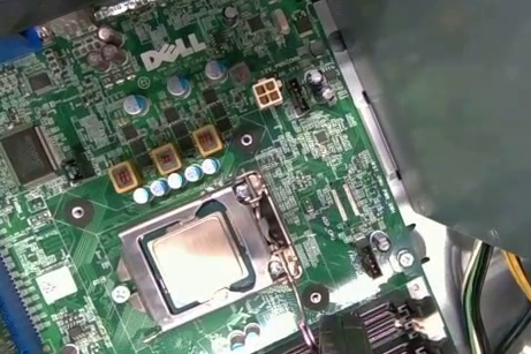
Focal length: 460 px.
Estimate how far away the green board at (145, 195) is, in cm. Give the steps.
Physical span ~ 15.9 cm
Endpoints: (1, 252), (357, 113)
Span in pixels = sqrt((357 - 1)**2 + (252 - 113)**2) = 382 px
Depth = focal length * physical span / span in pixels = 460 * 15.9 / 382 = 19.1 cm
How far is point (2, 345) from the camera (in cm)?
16.7
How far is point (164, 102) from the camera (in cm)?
19.2
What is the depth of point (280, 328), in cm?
19.9
